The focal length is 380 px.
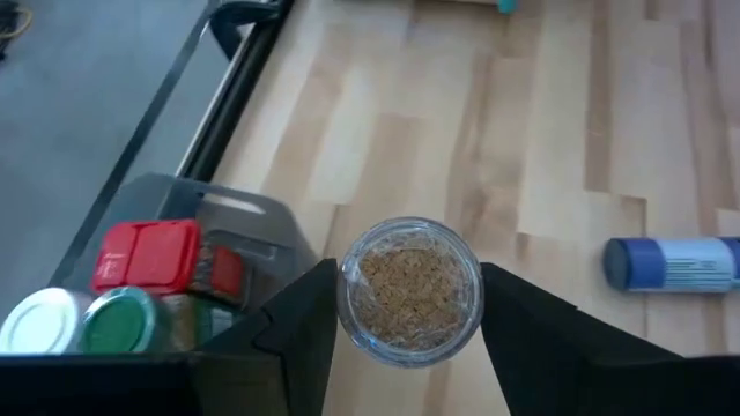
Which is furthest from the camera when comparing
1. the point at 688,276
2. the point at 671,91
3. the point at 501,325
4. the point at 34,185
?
the point at 34,185

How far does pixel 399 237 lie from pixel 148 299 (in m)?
0.156

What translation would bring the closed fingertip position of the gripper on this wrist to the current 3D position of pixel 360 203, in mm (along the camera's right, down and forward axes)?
(-21, -26, 205)

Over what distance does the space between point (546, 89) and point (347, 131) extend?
18.1cm

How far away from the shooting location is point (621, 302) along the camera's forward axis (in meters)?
0.252

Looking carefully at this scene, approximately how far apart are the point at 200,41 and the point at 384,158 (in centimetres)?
180.2

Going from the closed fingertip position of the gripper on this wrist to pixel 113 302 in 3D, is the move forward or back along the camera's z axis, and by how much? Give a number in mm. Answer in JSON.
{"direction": "forward", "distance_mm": 80}

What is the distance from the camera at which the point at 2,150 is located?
5.486 feet

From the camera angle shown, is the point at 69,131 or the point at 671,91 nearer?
the point at 671,91

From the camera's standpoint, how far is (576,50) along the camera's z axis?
1.118 ft

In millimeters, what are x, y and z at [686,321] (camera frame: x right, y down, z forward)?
(204, 71, 241)

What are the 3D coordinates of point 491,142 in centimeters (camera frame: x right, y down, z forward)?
(10.1, -5.9, 31.7)

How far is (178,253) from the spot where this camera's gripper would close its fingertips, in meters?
0.172

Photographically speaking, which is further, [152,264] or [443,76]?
[443,76]

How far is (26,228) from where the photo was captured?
1479 millimetres

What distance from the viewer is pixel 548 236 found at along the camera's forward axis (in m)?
0.278

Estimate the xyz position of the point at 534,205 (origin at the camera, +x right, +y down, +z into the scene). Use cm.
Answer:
(12.5, -0.5, 28.9)

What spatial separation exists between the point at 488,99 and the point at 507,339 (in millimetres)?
291

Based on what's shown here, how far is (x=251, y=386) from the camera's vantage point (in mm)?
49

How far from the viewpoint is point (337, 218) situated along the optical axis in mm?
313

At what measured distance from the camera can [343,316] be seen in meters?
0.094

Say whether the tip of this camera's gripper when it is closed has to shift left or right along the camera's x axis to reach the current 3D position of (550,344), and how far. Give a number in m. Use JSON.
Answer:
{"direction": "right", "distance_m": 0.022}

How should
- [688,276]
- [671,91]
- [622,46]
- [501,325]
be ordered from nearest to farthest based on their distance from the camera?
[501,325] < [688,276] < [671,91] < [622,46]

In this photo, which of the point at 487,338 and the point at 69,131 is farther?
the point at 69,131

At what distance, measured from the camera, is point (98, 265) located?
23.2 centimetres

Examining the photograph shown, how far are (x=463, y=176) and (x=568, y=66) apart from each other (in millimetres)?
147

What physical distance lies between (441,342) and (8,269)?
1938mm
